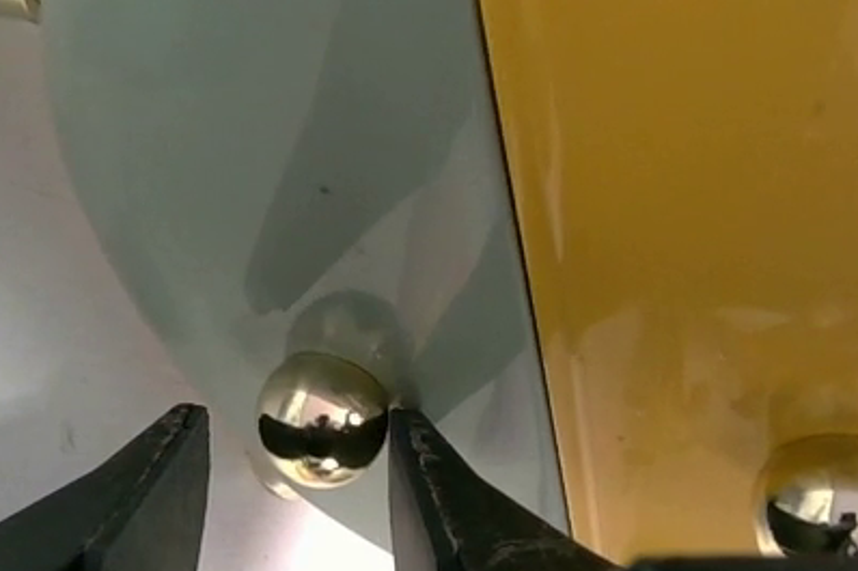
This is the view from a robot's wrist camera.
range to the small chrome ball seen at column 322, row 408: 135 mm
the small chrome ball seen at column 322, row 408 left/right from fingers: 5 mm right
